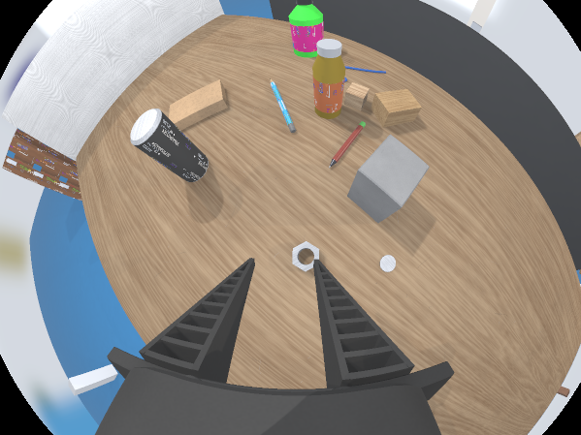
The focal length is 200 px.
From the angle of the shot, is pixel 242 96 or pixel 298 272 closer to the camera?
pixel 298 272

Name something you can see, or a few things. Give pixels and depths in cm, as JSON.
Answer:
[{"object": "block", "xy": [387, 179], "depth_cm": 17.8}, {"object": "pen", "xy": [347, 143], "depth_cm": 27.4}, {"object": "coin", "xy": [387, 263], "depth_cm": 23.9}, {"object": "nut", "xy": [296, 255], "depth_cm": 24.2}, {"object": "bottle", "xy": [328, 78], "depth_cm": 21.4}, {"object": "pencil", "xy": [282, 108], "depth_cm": 30.3}]

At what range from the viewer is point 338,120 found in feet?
0.964

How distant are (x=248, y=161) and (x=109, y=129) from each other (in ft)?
1.745

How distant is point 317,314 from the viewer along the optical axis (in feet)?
0.785

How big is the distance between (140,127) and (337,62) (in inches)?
9.81

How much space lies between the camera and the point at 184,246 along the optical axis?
283mm

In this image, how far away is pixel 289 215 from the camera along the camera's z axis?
27.1 cm

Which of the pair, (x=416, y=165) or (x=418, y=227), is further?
(x=418, y=227)

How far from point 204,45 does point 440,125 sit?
2.153 feet

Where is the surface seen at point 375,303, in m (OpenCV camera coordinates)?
(0.110, 0.112, 0.231)

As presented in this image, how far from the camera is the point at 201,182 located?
30.2 cm

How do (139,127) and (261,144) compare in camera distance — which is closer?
(139,127)

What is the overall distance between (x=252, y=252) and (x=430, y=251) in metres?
0.246

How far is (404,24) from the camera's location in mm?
355

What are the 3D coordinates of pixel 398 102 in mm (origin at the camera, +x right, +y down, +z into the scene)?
(164, -178, 248)

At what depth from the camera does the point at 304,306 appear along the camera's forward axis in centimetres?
24.4

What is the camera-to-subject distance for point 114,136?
15.20 inches
